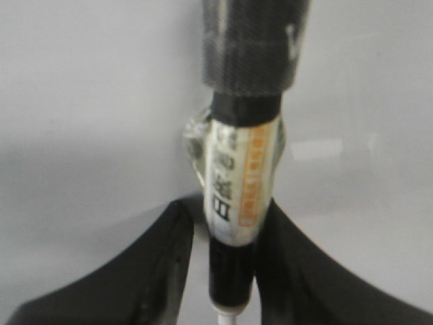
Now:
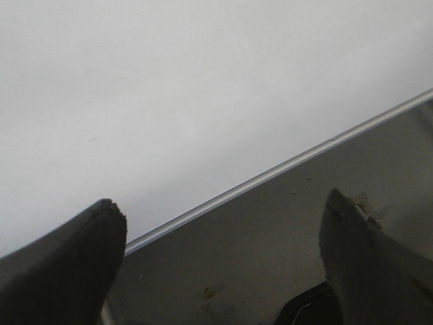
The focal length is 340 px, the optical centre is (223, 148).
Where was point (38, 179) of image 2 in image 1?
out of view
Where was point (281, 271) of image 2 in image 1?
out of view
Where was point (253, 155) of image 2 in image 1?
out of view
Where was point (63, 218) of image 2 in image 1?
out of view
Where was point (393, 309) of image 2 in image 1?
on the gripper
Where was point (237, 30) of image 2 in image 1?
out of view
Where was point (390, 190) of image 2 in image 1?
out of view
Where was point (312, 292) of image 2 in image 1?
out of view
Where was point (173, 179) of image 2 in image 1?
out of view
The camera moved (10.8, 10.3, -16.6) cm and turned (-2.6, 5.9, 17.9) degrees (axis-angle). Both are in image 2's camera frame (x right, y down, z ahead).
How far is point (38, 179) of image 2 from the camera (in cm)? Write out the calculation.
In image 1: out of view, so can't triangulate
Depth by eye: about 34.4 cm
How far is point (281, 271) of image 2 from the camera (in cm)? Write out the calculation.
In image 1: out of view, so can't triangulate
Depth by eye: about 104.4 cm
